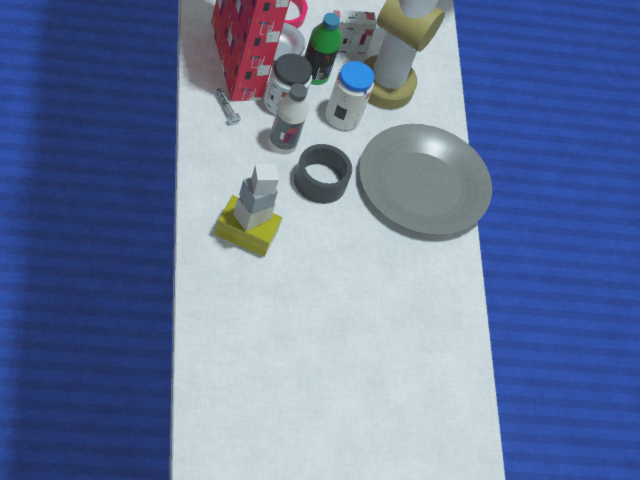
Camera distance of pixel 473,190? 2.91 metres, roughly.
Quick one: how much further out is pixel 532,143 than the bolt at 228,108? Pixel 532,143 sits 1.33 metres further back.
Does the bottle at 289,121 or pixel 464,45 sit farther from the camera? I think pixel 464,45.
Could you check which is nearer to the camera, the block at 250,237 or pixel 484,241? It looks like the block at 250,237 is nearer.
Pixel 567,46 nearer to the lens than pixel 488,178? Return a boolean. False
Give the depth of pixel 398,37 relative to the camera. The depth is 2.86 metres.
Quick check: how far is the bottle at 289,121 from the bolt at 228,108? It comes to 0.14 metres.
